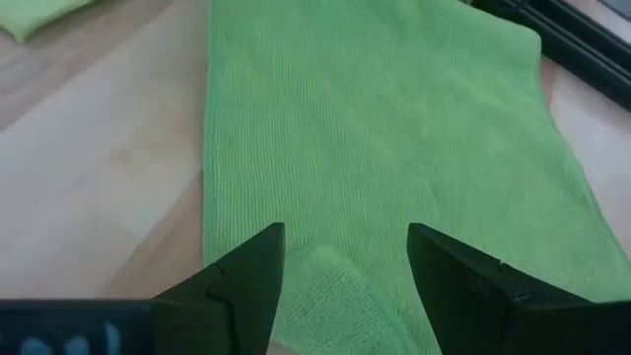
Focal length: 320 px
Query: In the tool frame, what's the up-or-down component of the offset to the teal cloth at (382, 129) from the tool axis? Use cm. Format: JSON Use signs: + is down.
Result: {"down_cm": -1.0}
Query: L/R offset to the teal cloth at (382, 129) from the tips? Use cm. Format: JSON Positive means right.
Result: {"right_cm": 3.4}
Query: The teal cloth at (382, 129) — depth? Use cm. Format: JSON
Result: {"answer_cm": 22.4}
